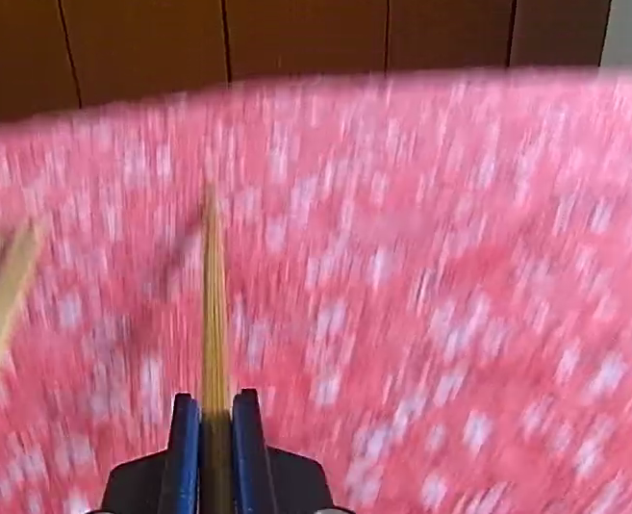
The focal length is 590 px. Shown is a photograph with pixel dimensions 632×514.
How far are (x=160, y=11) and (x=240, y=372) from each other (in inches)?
49.39

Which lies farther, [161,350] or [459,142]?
[459,142]

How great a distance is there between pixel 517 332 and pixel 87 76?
133.0 cm

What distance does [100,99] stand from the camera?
135.7 cm

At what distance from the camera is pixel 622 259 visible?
265 mm

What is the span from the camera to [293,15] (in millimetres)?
1355

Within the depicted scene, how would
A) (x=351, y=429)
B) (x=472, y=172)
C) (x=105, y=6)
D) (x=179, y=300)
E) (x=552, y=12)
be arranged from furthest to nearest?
1. (x=552, y=12)
2. (x=105, y=6)
3. (x=472, y=172)
4. (x=179, y=300)
5. (x=351, y=429)

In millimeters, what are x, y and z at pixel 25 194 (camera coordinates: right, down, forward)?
(-153, -34, 289)

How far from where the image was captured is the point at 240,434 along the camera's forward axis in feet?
0.330

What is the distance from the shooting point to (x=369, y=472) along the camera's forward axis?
0.590 feet

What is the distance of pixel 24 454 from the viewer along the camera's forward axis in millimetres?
176

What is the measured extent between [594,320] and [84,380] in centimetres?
20.7

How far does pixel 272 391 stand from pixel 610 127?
1.010ft

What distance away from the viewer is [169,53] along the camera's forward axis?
1.330 m

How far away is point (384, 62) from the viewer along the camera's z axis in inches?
59.05

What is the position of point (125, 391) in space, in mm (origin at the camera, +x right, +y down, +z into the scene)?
(-67, 48, 200)

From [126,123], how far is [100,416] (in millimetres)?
212

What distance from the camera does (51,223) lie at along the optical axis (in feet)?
0.888

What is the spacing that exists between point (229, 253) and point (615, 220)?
0.662 feet

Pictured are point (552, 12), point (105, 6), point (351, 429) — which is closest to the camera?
point (351, 429)

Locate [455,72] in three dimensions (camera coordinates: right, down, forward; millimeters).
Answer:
(399, -504, 1570)

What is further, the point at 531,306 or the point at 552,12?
the point at 552,12
